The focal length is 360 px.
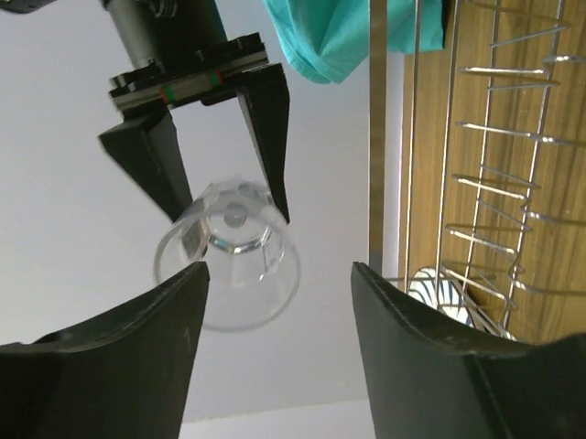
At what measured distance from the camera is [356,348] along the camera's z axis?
660 millimetres

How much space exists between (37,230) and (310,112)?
452 millimetres

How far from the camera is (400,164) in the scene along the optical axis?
1.798 ft

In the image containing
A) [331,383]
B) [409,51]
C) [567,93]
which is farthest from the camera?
[331,383]

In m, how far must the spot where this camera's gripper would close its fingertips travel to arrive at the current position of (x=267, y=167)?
0.066

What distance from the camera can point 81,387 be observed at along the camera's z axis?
0.201 feet

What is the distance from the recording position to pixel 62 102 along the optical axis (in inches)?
19.41

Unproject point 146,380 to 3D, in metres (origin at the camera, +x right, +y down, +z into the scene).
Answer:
(-0.037, 0.038, 0.087)

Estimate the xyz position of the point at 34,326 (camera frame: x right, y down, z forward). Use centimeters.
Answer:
(-43.5, 17.0, 59.0)

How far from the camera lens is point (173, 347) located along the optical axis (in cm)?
10.6

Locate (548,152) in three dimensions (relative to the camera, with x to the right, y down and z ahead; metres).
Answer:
(0.180, -0.051, 0.253)

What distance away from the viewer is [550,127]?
0.248 metres

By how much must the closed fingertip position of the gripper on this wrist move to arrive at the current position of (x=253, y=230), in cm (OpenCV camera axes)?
(-1.8, -1.5, 6.1)

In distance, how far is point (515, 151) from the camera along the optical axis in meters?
0.286

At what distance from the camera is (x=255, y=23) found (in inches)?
19.04

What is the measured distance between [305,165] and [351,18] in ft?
0.769

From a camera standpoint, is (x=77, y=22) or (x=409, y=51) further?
(x=77, y=22)

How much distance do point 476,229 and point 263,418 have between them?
54.0cm

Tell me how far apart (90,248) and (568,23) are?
619 mm

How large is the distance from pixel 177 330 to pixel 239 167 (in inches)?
17.76

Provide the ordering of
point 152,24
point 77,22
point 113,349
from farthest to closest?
point 77,22
point 152,24
point 113,349

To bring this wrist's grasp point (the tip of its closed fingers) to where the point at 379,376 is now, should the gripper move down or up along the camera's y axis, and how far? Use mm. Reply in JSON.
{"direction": "down", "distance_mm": 25}

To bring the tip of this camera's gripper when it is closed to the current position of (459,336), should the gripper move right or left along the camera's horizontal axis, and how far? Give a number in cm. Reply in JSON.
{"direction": "right", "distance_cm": 4.0}

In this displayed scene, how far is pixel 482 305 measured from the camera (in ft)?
1.151

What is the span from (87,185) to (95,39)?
20.1 centimetres

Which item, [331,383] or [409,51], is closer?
[409,51]

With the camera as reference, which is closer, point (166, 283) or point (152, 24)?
point (166, 283)
